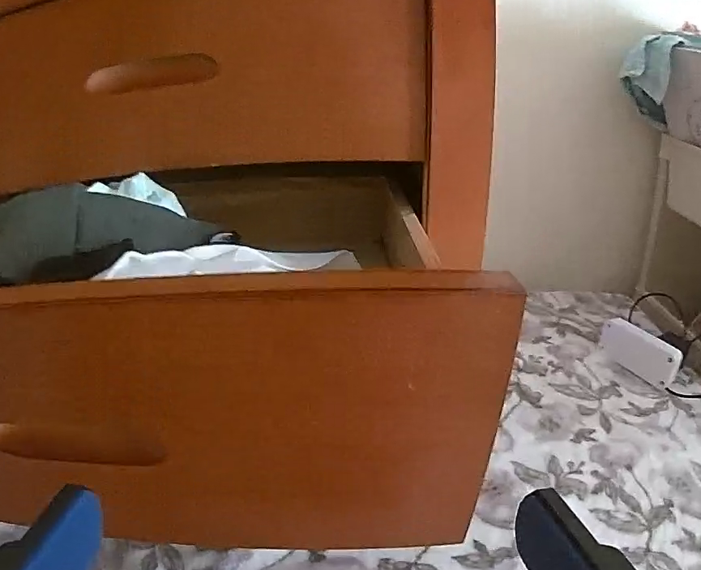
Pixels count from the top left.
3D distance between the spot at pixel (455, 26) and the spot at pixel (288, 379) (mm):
259
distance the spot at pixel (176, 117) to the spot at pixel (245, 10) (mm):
90
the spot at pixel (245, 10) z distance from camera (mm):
294
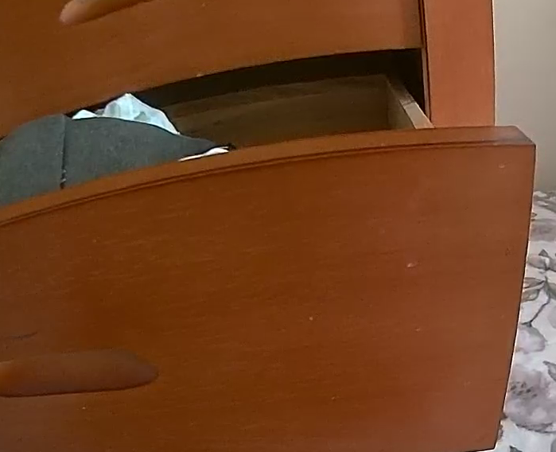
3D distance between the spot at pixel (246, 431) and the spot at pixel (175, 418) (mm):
32
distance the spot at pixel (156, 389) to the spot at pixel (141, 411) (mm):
18
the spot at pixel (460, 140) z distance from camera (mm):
134
